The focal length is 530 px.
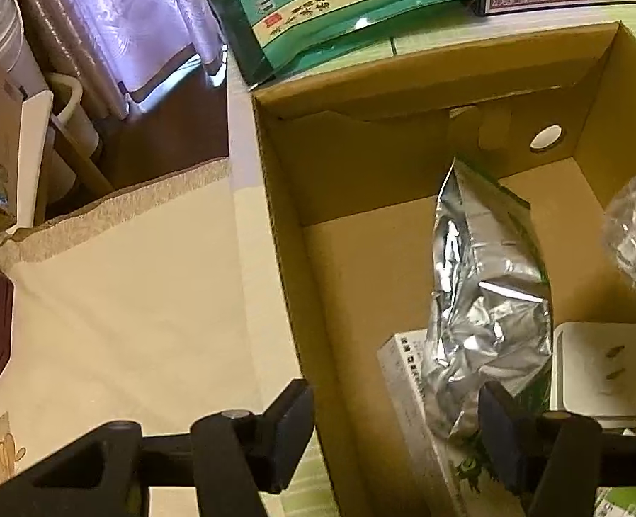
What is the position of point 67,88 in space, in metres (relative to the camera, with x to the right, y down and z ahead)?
(-0.714, -0.465, 1.308)

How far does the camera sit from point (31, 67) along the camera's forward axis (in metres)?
1.154

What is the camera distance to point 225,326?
2.073ft

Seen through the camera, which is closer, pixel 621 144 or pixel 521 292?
pixel 521 292

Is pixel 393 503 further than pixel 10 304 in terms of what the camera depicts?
No

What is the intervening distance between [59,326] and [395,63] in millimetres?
624

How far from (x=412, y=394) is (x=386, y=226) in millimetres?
122

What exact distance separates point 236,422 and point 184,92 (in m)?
1.588

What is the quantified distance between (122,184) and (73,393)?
35.29 inches

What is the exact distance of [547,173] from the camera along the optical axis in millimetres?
343

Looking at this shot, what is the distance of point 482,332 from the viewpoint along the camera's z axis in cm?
24.8

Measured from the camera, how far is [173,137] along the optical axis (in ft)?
4.788

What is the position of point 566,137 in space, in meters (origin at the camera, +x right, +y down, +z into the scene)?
(0.166, -0.083, 0.323)

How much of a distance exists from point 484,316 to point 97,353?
557 mm

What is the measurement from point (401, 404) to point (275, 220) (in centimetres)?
12.4

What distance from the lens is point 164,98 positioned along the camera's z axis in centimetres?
155.3

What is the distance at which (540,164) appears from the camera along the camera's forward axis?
0.345 metres

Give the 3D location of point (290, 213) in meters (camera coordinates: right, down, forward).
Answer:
(-0.015, -0.025, 0.292)

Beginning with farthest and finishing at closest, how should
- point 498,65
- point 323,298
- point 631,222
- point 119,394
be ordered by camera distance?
1. point 119,394
2. point 323,298
3. point 498,65
4. point 631,222

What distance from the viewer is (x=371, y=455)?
0.916 feet

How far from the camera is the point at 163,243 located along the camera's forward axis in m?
0.701

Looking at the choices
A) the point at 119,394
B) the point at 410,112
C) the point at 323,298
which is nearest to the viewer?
the point at 410,112

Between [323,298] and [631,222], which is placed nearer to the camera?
[631,222]
